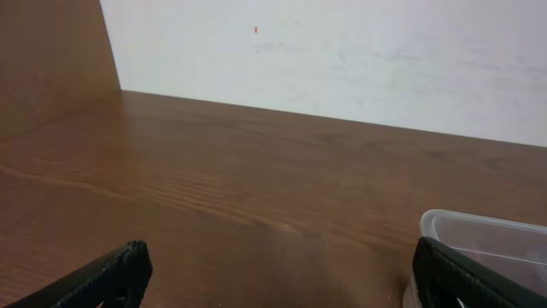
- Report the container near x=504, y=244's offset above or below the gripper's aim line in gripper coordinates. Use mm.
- Down 84 mm
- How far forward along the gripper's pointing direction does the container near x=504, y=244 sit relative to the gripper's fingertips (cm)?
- 9.1 cm
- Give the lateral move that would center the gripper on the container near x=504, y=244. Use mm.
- Right 178 mm
